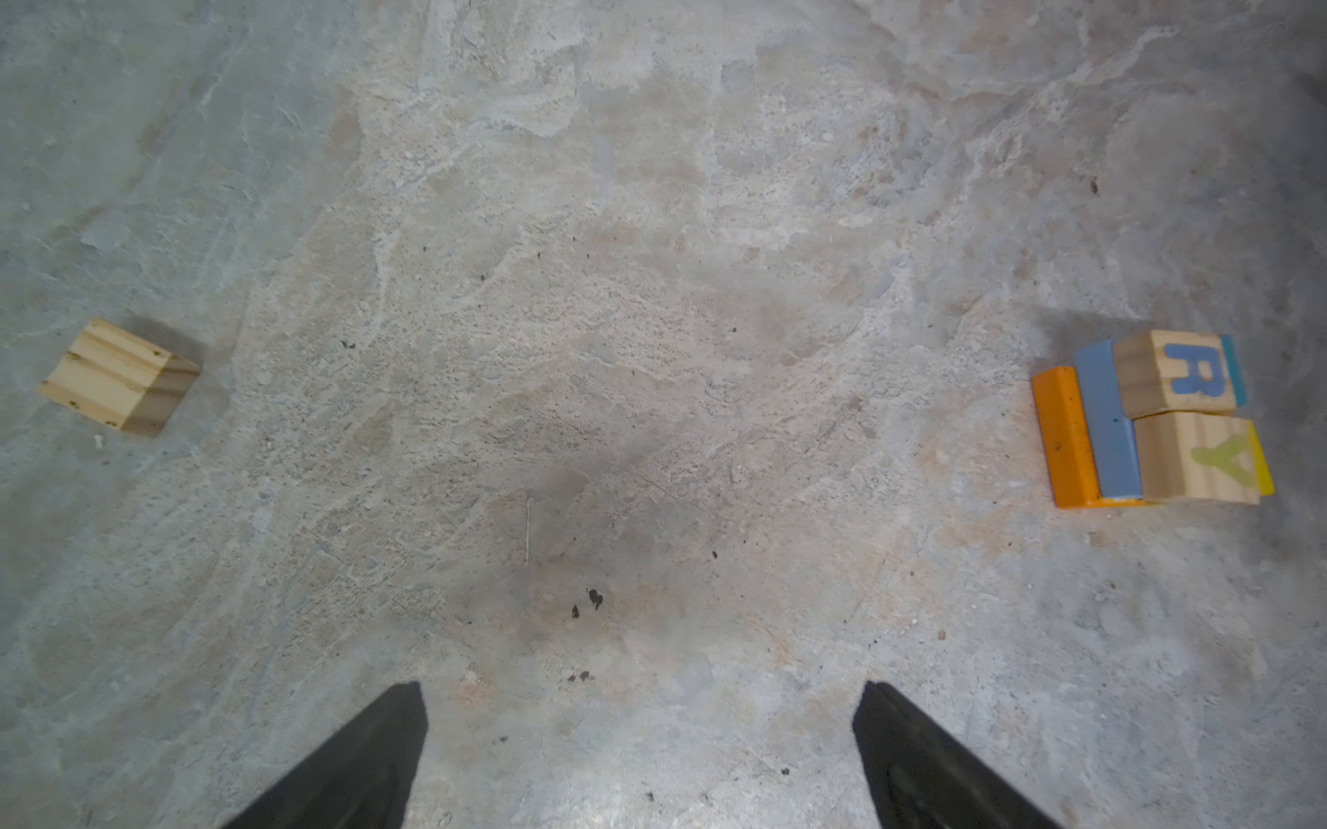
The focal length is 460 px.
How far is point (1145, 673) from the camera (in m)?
0.197
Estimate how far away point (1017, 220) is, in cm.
23.5
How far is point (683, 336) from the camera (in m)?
0.203
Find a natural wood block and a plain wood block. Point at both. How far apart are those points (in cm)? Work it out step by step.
Natural wood block: at (117, 378), depth: about 16.2 cm
Plain wood block: at (1172, 367), depth: about 17.4 cm
Difference across the image: about 38.2 cm
Depth difference = 17.4 - 16.2 = 1.2 cm
Straight-line distance = sqrt(difference across the image^2 + depth difference^2) = sqrt(38.2^2 + 1.2^2) = 38.2 cm
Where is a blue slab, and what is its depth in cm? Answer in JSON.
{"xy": [1094, 360], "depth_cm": 19.7}
